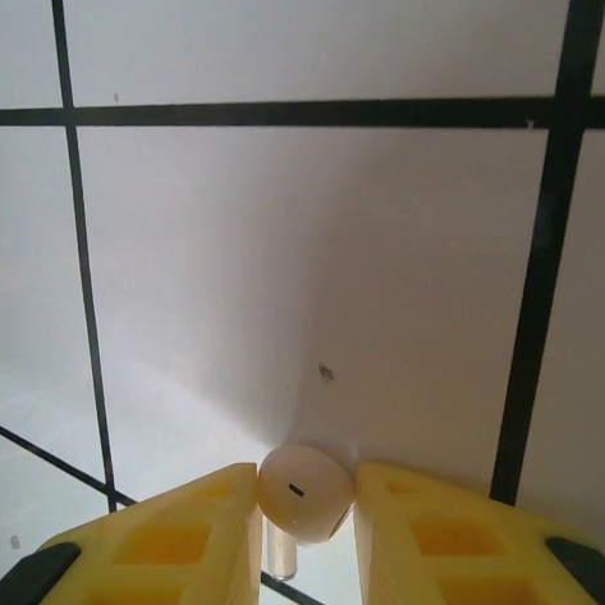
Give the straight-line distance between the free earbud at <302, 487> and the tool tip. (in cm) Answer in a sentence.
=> That's about 0.3 cm.
